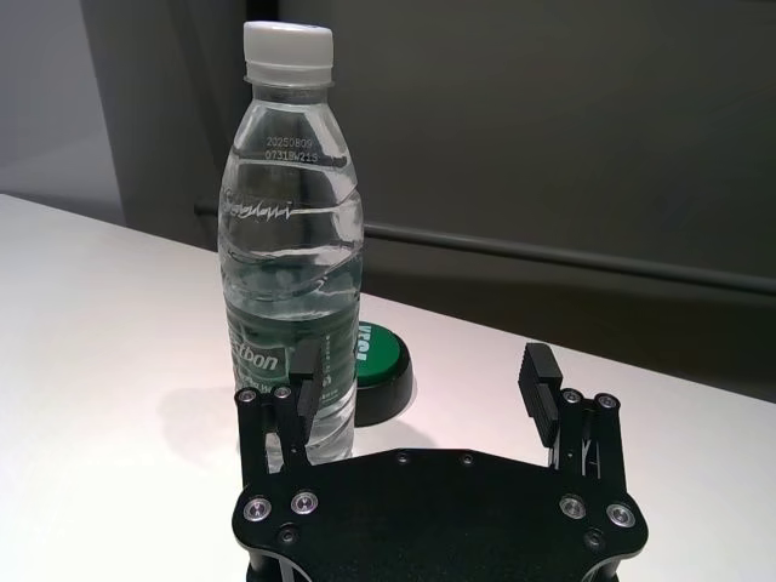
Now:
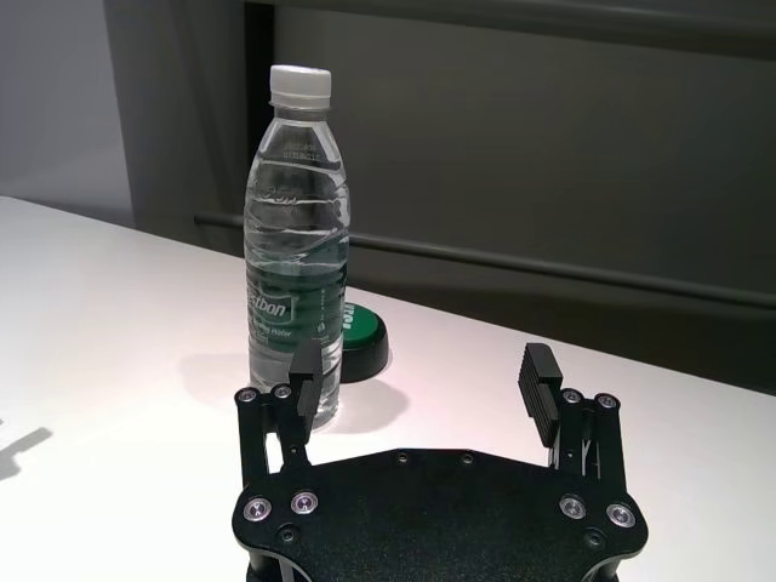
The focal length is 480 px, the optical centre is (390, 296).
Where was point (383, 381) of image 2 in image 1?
[405, 421]
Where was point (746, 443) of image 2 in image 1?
out of view
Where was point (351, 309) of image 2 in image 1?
[366, 333]
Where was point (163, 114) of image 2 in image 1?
[152, 94]
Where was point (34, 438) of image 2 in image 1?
out of view
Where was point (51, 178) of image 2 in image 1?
[33, 169]
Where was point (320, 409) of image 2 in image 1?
hidden
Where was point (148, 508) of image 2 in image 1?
out of view
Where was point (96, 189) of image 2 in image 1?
[81, 181]
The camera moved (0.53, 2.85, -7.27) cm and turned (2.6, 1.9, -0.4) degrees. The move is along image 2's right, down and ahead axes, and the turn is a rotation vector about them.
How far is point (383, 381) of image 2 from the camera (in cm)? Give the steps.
In image 1: (405, 421)
Lens distortion: small
With the camera's turn undone = (405, 421) rotated by (-2.6, -1.9, 0.4) degrees = (388, 445)
Shift in y = 445 - 381 = 64 px
Pixels from centre = 445 - 296 = 149 px
Depth = (focal length * move down - pixels from centre * move ahead) / shift = (480 * 2.85 - 149 * (-7.27)) / 64 = (1368 - (-1083.23)) / 64 = 2451.23 / 64 = 38.3 cm
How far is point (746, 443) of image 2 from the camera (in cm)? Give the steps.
In image 1: out of view, so can't triangulate
Estimated depth ~ 35.5 cm
